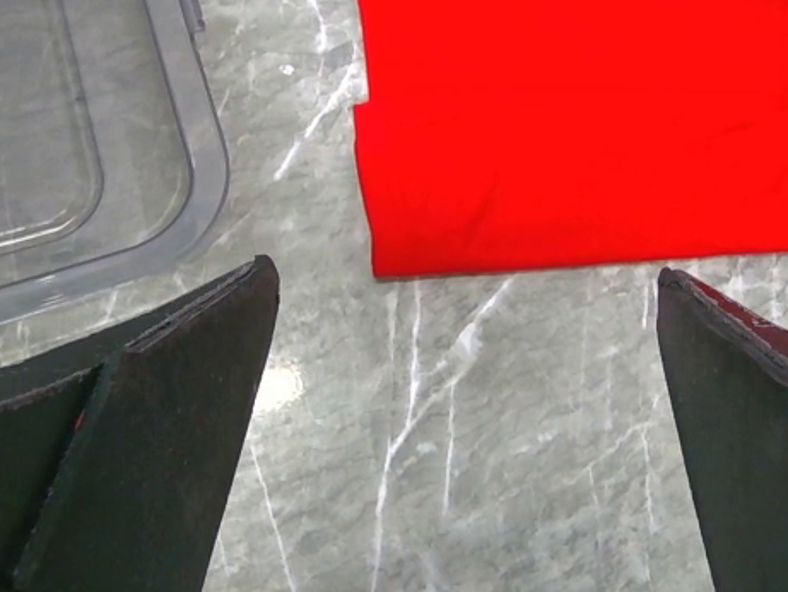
(1) lateral delta fingertips to the cloth at (x=621, y=72)
Solution: right by 8.5 centimetres
(2) Along the gripper's pointing direction, would the cloth at (x=621, y=72) lie beyond a 60 centimetres advance? Reply YES or NO.
Solution: NO
